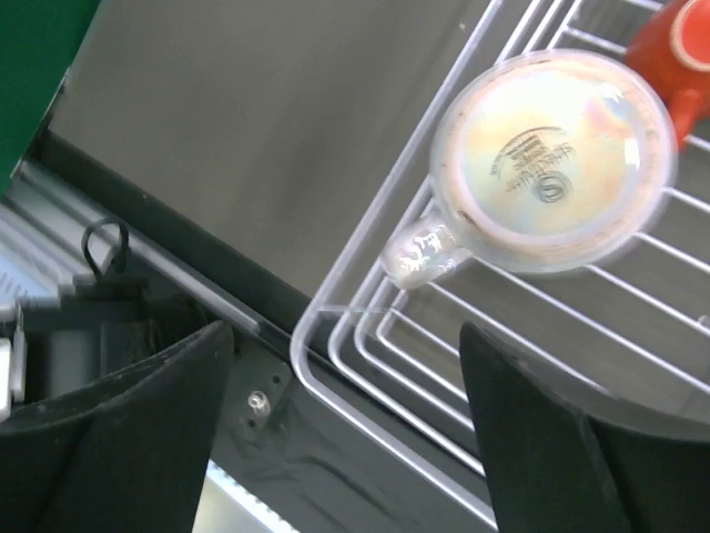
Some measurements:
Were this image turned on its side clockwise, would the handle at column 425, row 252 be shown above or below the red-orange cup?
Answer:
above
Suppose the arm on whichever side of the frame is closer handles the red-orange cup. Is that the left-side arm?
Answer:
no
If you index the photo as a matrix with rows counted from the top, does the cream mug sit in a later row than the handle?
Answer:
no
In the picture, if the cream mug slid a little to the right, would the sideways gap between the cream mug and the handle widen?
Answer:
yes
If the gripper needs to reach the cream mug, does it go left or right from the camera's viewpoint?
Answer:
right
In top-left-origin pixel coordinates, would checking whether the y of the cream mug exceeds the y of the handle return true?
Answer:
no
